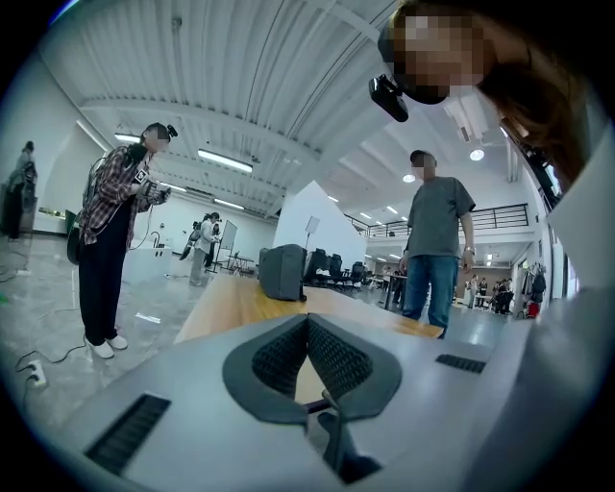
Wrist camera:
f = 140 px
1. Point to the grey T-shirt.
(437,222)
